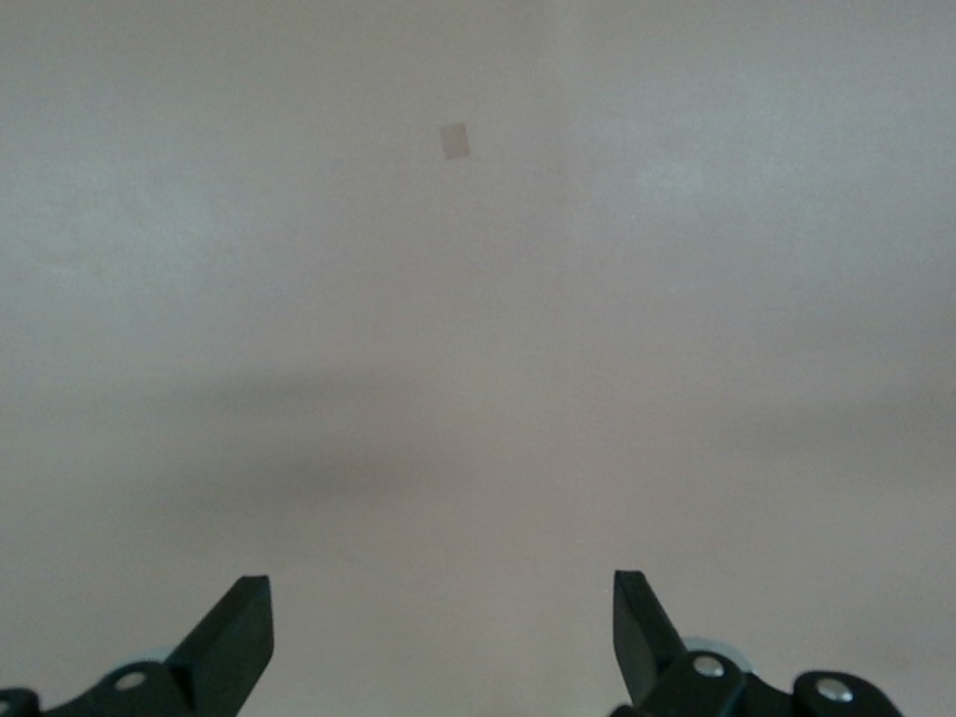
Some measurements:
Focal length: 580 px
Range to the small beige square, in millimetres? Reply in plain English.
It's roughly 522 mm from the lens.
